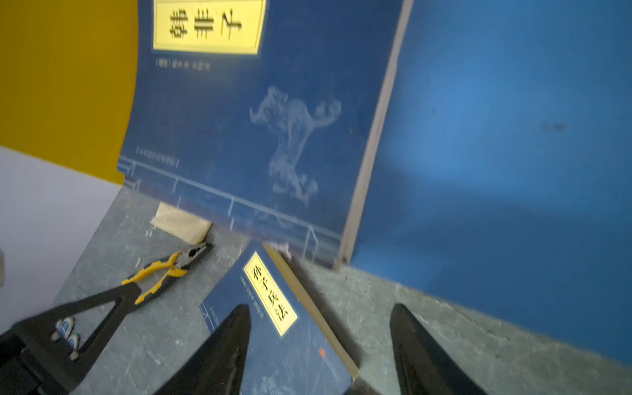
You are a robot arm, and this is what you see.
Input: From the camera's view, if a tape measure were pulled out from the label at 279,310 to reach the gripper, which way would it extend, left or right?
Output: right
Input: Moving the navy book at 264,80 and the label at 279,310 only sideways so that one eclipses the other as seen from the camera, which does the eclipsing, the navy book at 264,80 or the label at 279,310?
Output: the navy book
